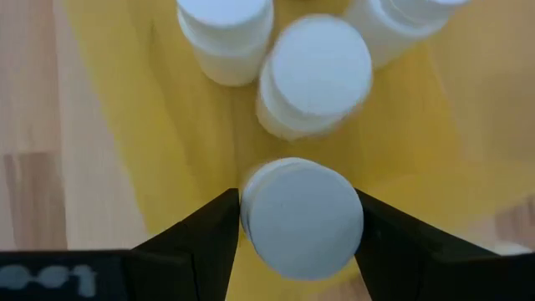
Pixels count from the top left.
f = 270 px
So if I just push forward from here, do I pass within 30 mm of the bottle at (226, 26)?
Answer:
no
